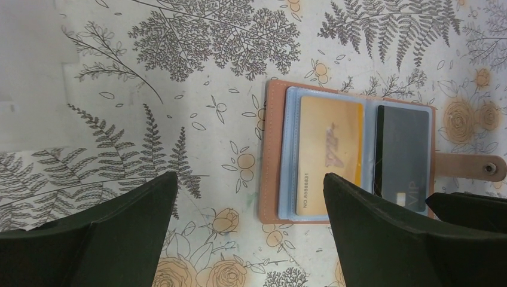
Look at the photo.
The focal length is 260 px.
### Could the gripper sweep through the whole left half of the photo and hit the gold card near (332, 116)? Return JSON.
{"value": "no"}

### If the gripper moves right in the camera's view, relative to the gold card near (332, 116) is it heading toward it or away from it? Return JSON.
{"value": "toward it"}

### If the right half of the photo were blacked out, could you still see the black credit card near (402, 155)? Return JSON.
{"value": "no"}

